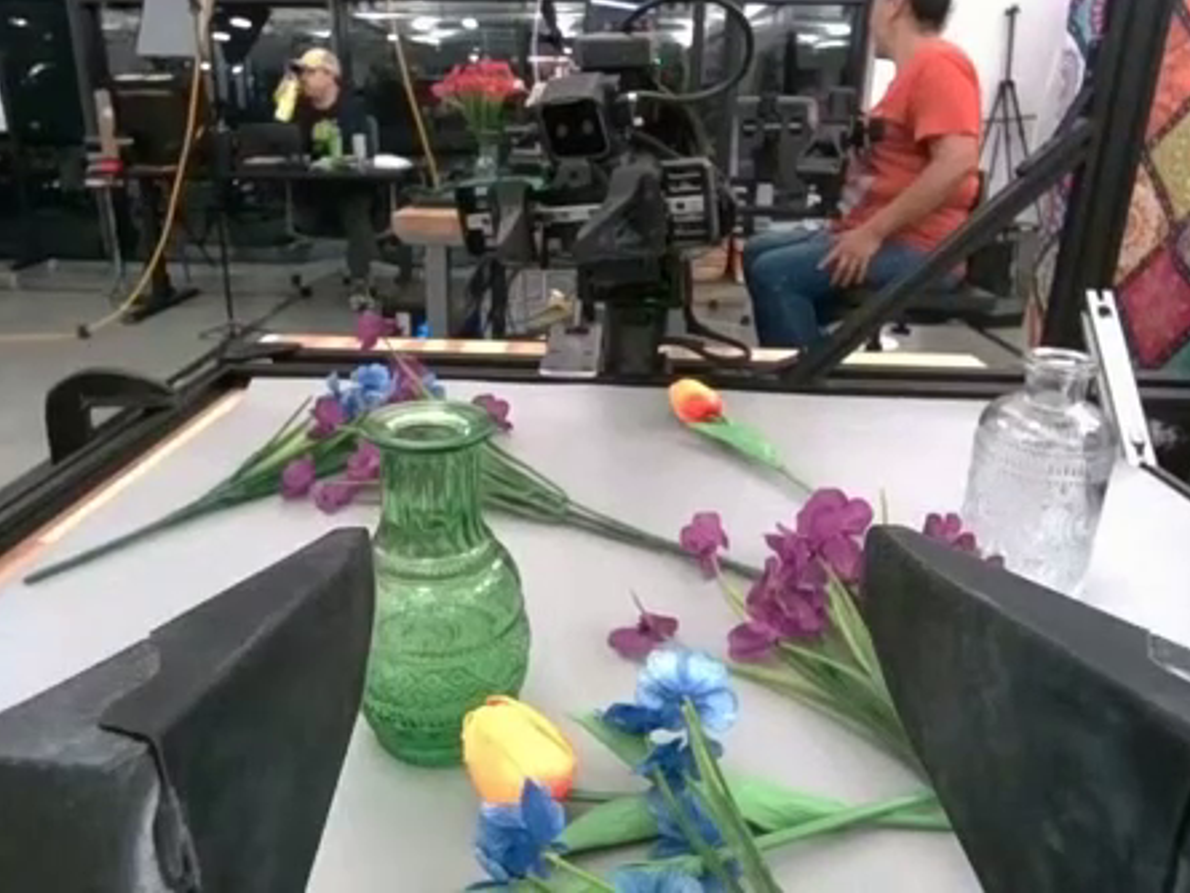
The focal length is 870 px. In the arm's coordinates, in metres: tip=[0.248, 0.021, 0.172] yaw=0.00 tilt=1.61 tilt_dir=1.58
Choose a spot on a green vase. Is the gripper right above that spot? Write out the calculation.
Green vase: at (450, 653)
Where the gripper would land: below the image
Gap right in the image ≈ -0.040 m
Gap up in the image ≈ 0.170 m
Image right, in the arm's axes = (cos(yaw), sin(yaw)) = (cos(0.00), sin(0.00)) = (1.000, 0.000)
Image up, in the arm's axes = (-sin(yaw), cos(yaw)) = (0.000, 1.000)
Move = gap right × image right + gap up × image up = -0.040 × (1.000, 0.000) + 0.170 × (0.000, 1.000) = (-0.040, 0.170) m
Goal = tip + move = (0.248, 0.021) + (-0.040, 0.170) = (0.208, 0.191) m
Length of the move = √((-0.040)² + 0.170²) = 0.175 m
Lined up (within 0.02 m)? 0.175 ≥ 0.02, so no
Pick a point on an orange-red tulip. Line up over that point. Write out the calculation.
Orange-red tulip: at (520, 749)
Where the gripper would land: below the image
Gap right in the image ≈ -0.015 m
Gap up in the image ≈ 0.154 m
Image right, in the arm's axes = (cos(yaw), sin(yaw)) = (cos(0.00), sin(0.00)) = (1.000, 0.000)
Image up, in the arm's axes = (-sin(yaw), cos(yaw)) = (0.000, 1.000)
Move = gap right × image right + gap up × image up = -0.015 × (1.000, 0.000) + 0.154 × (0.000, 1.000) = (-0.015, 0.154) m
Goal = tip + move = (0.248, 0.021) + (-0.015, 0.154) = (0.233, 0.175) m
Length of the move = √((-0.015)² + 0.154²) = 0.155 m
Lined up to begin with (within 0.02 m)? 0.155 ≥ 0.02, so no
